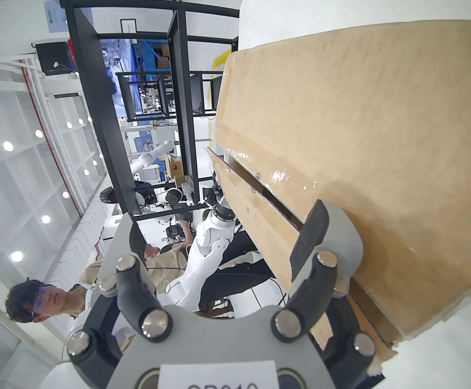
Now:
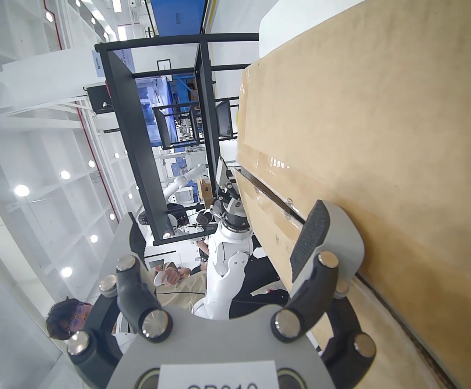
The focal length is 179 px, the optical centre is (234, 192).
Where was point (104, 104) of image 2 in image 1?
[56, 64]
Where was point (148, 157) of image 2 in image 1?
[114, 130]
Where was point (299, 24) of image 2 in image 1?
[281, 12]
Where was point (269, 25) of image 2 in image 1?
[251, 6]
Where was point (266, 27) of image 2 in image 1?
[248, 7]
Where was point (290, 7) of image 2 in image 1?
out of view
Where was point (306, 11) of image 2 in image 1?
[289, 2]
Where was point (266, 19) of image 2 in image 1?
out of view
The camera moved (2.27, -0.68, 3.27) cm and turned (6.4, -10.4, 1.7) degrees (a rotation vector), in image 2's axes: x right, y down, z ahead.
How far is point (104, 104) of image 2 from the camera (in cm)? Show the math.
In image 1: (56, 64)
Lens distortion: too large to triangulate
Depth: about 270.4 cm
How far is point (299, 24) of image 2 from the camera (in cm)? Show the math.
In image 1: (281, 12)
Lens distortion: too large to triangulate
Depth: about 32.0 cm
